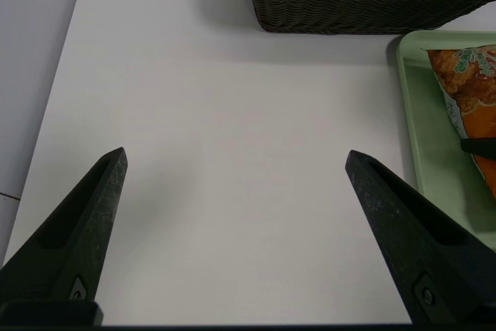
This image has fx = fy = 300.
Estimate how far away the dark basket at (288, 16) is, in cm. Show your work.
Physical size ≈ 23.2 cm
Edge pixels: (257, 17), (457, 17)
Size in the image = 457 - 257 = 200 px
Distance = focal length · physical size / size in the image = 300 · 23.2 / 200 = 34.8 cm
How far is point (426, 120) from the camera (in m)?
0.339
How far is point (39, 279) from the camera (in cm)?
6.5
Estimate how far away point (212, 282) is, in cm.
29.1
